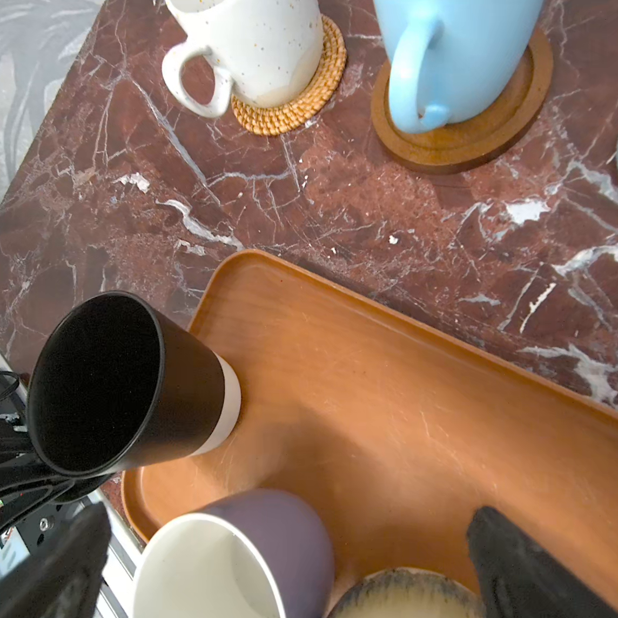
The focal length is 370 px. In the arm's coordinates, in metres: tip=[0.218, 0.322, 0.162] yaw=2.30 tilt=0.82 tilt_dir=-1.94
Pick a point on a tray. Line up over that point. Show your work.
Tray: at (400, 427)
Spot straight below the gripper: (386, 457)
Gap right in the picture ≈ 0.009 m
Gap up in the picture ≈ 0.017 m
Picture right, in the arm's axes = (cos(yaw), sin(yaw)) = (cos(2.30), sin(2.30)) = (-0.666, 0.746)
Picture up, in the arm's axes = (-sin(yaw), cos(yaw)) = (-0.746, -0.666)
Move = gap right · picture right + gap up · picture up = 0.009 · (-0.666, 0.746) + 0.017 · (-0.746, -0.666) = (-0.019, -0.005) m
Target = tip + move = (0.218, 0.322) + (-0.019, -0.005) = (0.199, 0.317) m
Distance to move = √((-0.019)² + (-0.005)²) = 0.01965 m
Lined up to begin with (within 0.02 m)? 0.01965 < 0.02, so yes
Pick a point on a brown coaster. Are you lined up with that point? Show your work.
Brown coaster: at (461, 145)
Spot straight below the gripper: (386, 457)
Gap right in the picture ≈ 0.062 m
Gap up in the picture ≈ 0.181 m
Picture right, in the arm's axes = (cos(yaw), sin(yaw)) = (cos(2.30), sin(2.30)) = (-0.666, 0.746)
Picture up, in the arm's axes = (-sin(yaw), cos(yaw)) = (-0.746, -0.666)
Move = gap right · picture right + gap up · picture up = 0.062 · (-0.666, 0.746) + 0.181 · (-0.746, -0.666) = (-0.176, -0.074) m
Target = tip + move = (0.218, 0.322) + (-0.176, -0.074) = (0.042, 0.248) m
Distance to move = √((-0.176)² + (-0.074)²) = 0.191 m
Lined up (within 0.02 m)? 0.191 ≥ 0.02, so no
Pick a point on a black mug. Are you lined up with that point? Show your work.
Black mug: at (165, 393)
Spot straight below the gripper: (386, 457)
Gap right in the picture ≈ -0.082 m
Gap up in the picture ≈ 0.034 m
Picture right, in the arm's axes = (cos(yaw), sin(yaw)) = (cos(2.30), sin(2.30)) = (-0.666, 0.746)
Picture up, in the arm's axes = (-sin(yaw), cos(yaw)) = (-0.746, -0.666)
Move = gap right · picture right + gap up · picture up = -0.082 · (-0.666, 0.746) + 0.034 · (-0.746, -0.666) = (0.029, -0.084) m
Target = tip + move = (0.218, 0.322) + (0.029, -0.084) = (0.247, 0.238) m
Distance to move = √(0.029² + (-0.084)²) = 0.089 m
Lined up (within 0.02 m)? 0.089 ≥ 0.02, so no
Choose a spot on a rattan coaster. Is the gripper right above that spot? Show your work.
Rattan coaster: at (273, 120)
Spot straight below the gripper: (386, 457)
Gap right in the picture ≈ -0.074 m
Gap up in the picture ≈ 0.250 m
Picture right, in the arm's axes = (cos(yaw), sin(yaw)) = (cos(2.30), sin(2.30)) = (-0.666, 0.746)
Picture up, in the arm's axes = (-sin(yaw), cos(yaw)) = (-0.746, -0.666)
Move = gap right · picture right + gap up · picture up = -0.074 · (-0.666, 0.746) + 0.250 · (-0.746, -0.666) = (-0.137, -0.222) m
Target = tip + move = (0.218, 0.322) + (-0.137, -0.222) = (0.081, 0.100) m
Distance to move = √((-0.137)² + (-0.222)²) = 0.261 m
Lined up (within 0.02 m)? 0.261 ≥ 0.02, so no
